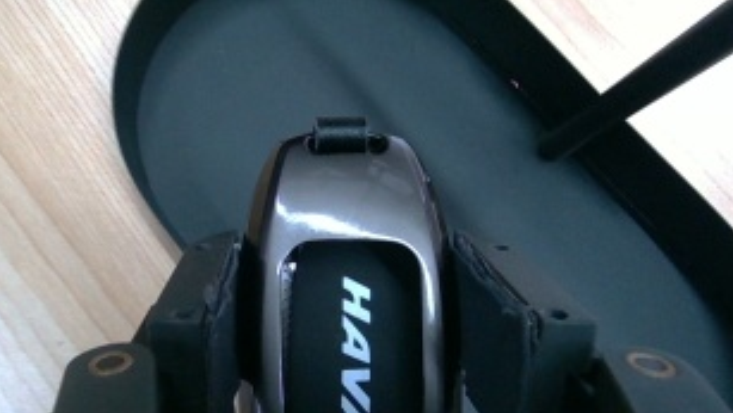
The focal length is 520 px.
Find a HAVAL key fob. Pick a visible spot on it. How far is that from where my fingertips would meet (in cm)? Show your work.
Where the fingertips would meet: pixel (343, 273), depth ~ 11.2 cm
HAVAL key fob: pixel (349, 402), depth ~ 7.9 cm
Ahead = object depth - fingertip depth = 7.9 - 11.2 = -3.3 cm
Right of the fingertips ~ -0.2 cm
Down from the fingertips ~ 1.8 cm
Straight-line distance = sqrt(ahead**2 + right**2 + down**2) = sqrt((-3.3)**2 + (-0.2)**2 + 1.8**2) = 3.8 cm
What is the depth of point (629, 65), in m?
0.231
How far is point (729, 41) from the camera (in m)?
0.132
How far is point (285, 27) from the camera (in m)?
0.225
